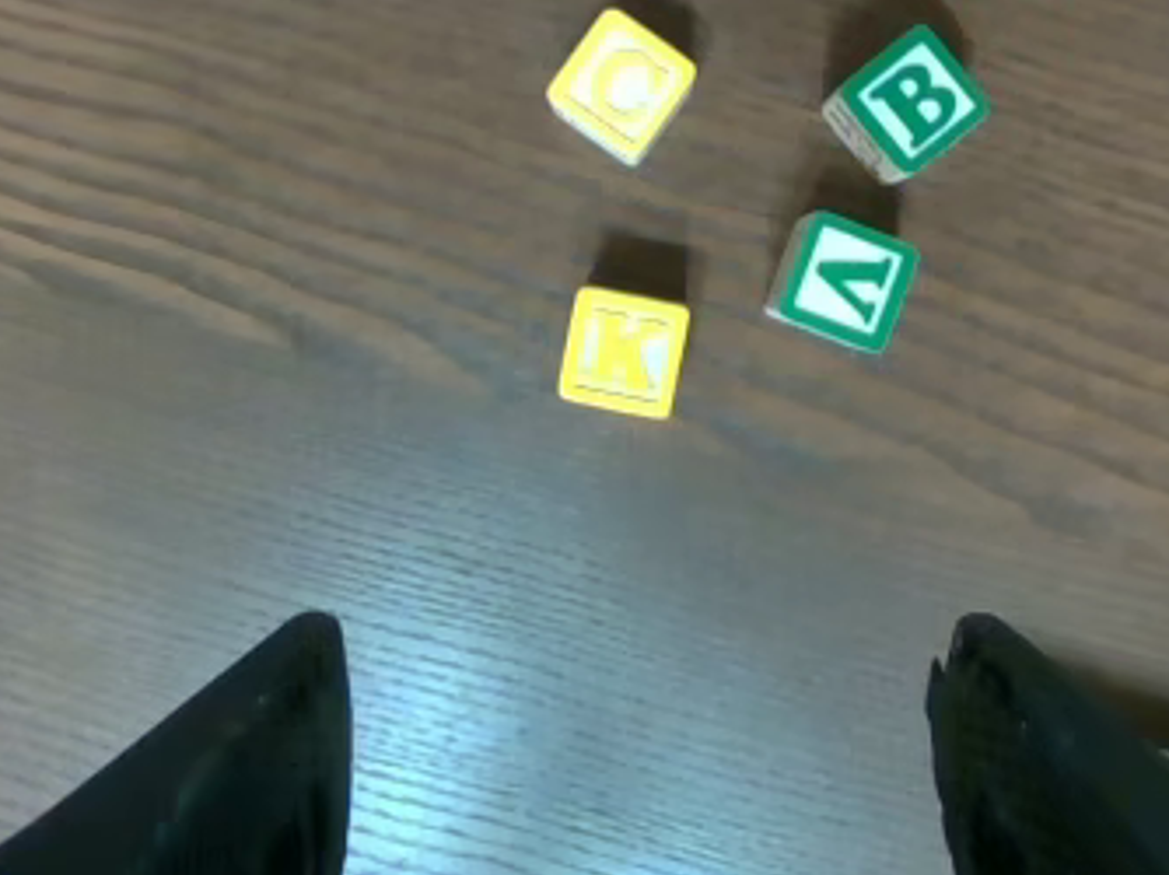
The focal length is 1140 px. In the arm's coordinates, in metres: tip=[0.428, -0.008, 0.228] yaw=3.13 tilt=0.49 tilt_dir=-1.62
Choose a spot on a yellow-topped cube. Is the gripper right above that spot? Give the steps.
Yellow-topped cube: pixel (631, 330)
Going straight down, the gripper lands at: (614, 420)
Gap right in the image: about 0.004 m
Gap up in the image: about 0.027 m
Image right, in the arm's axes = (cos(yaw), sin(yaw)) = (cos(3.13), sin(3.13)) = (-1.000, 0.012)
Image up, in the arm's axes = (-sin(yaw), cos(yaw)) = (-0.012, -1.000)
Move = gap right * image right + gap up * image up = 0.004 * (-1.000, 0.012) + 0.027 * (-0.012, -1.000) = (-0.004, -0.027) m
Goal = tip + move = (0.428, -0.008) + (-0.004, -0.027) = (0.424, -0.035) m
Length of the move = sqrt((-0.004)^2 + (-0.027)^2) = 0.027 m
Lined up (within 0.02 m)? 0.027 >= 0.02, so no
